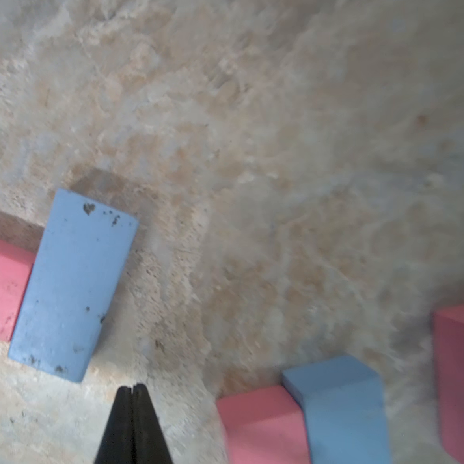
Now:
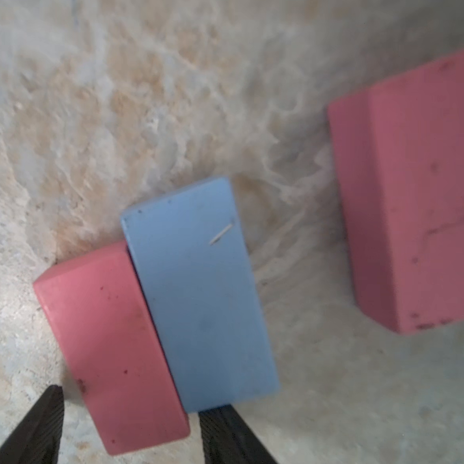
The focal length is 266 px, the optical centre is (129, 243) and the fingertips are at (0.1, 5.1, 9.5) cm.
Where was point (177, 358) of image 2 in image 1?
out of view
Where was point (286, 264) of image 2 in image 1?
[392, 411]
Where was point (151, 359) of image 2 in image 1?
out of view
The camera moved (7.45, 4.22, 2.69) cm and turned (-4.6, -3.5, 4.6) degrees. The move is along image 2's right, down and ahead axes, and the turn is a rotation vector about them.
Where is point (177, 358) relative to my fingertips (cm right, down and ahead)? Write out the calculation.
Match in image 1: out of view, so can't triangulate
Estimated depth ≈ 7.8 cm
Right of the camera ≈ 1.4 cm
Down from the camera ≈ 3.1 cm
From the fingertips = (right, down, depth) - fingertips = (1.4, 3.1, 7.8) - (0.1, 5.1, 9.5) = (1.3, -2.0, -1.7) cm
Would closing now pinch that exact spot? no
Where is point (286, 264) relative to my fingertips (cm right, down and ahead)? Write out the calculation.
Match in image 1: (392, 411)
Lens distortion: small
Without the rotation = (392, 411) rotated by (4.6, 3.5, -4.6) degrees = (426, 370)
Parallax in x = 426 - 286 = 140 px
Pixels from centre = 426 - 129 = 297 px
Depth = (focal length * move right - pixels from centre * move ahead) / parallax = (266 * 7.45 - 297 * 2.69) / 140 = (1981.7 - 798.93) / 140 = 1182.77 / 140 = 8.4 cm
Right of the camera = (x - centre x) * depth / focal length = (286 - 129) * 8.4 / 266 = 5.0 cm
Down from the camera = (y - centre y) * depth / focal length = (264 - 243) * 8.4 / 266 = 0.7 cm
From the fingertips = (right, down, depth) - fingertips = (5.0, 0.7, 8.4) - (0.1, 5.1, 9.5) = (4.9, -4.4, -1.1) cm
Would closing now pinch that exact spot? no
